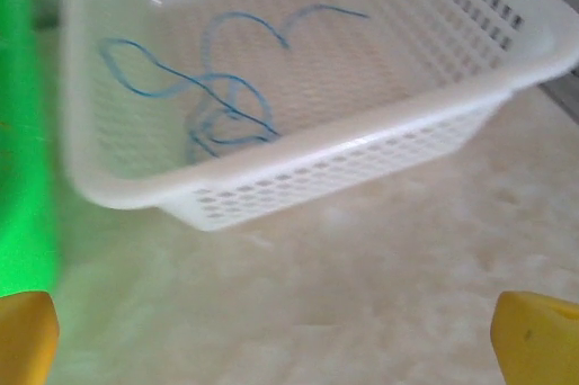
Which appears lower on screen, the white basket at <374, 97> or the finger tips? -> The finger tips
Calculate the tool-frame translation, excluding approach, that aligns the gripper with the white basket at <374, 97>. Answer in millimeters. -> Right by 79 mm, then down by 41 mm
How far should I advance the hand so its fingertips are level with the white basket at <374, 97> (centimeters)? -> 25.6 cm
